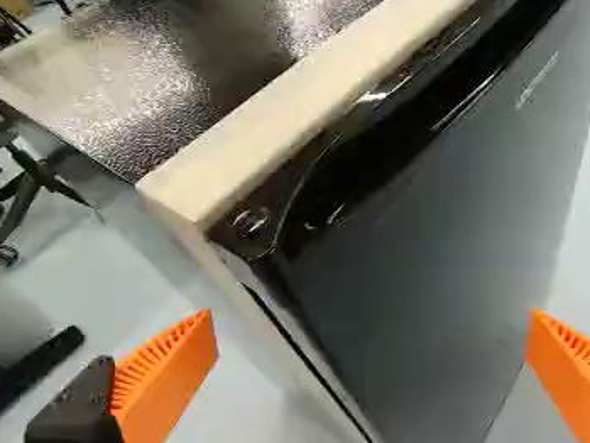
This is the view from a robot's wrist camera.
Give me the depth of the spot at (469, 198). The range from the camera to the spot at (469, 198) is 250 mm.
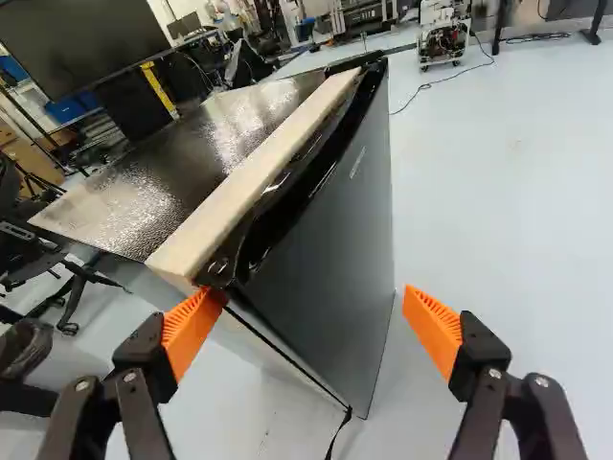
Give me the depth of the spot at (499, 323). The range from the camera to the spot at (499, 323) is 768 mm.
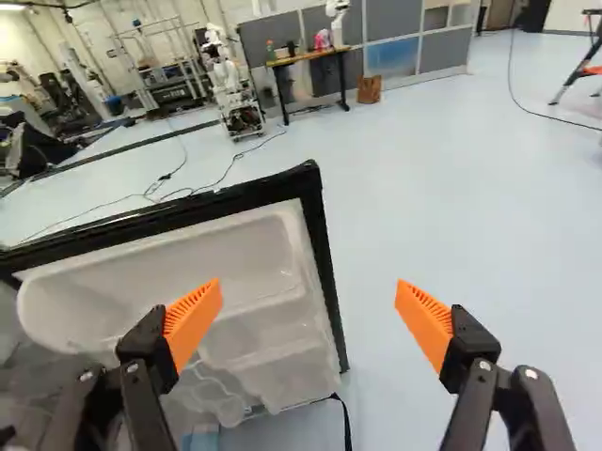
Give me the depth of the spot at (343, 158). The range from the camera to the spot at (343, 158) is 2144 mm.
